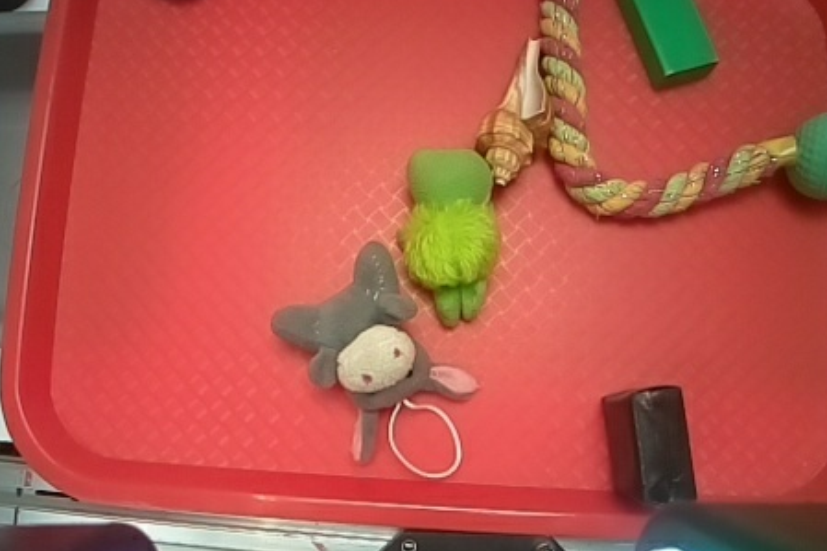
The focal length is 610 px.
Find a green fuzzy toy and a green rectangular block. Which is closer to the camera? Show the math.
Green fuzzy toy: at (454, 240), depth ~ 26.1 cm
Green rectangular block: at (665, 17), depth ~ 29.1 cm
Comparison: 26.1 < 29.1
Closer: green fuzzy toy
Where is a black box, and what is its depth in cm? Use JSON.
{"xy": [651, 441], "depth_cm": 23.5}
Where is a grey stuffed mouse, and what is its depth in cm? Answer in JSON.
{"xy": [367, 351], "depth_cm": 25.3}
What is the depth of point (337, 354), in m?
0.27
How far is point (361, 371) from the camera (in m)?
0.26
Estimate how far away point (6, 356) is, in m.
0.28
